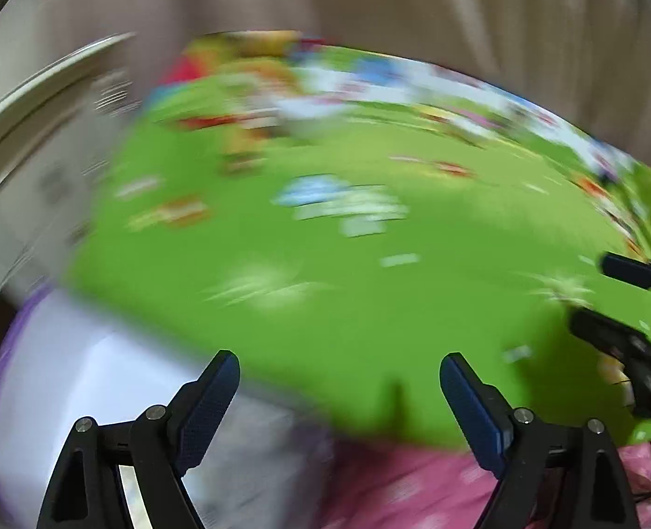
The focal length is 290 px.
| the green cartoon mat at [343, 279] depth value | 7.7 inches. |
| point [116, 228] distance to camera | 7.2 inches. |
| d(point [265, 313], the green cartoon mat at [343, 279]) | 2.3 inches. |
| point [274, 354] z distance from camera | 6.3 inches. |
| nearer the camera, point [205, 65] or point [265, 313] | Point [265, 313]. |
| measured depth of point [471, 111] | 18.2 inches. |
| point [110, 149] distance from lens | 14.2 inches. |
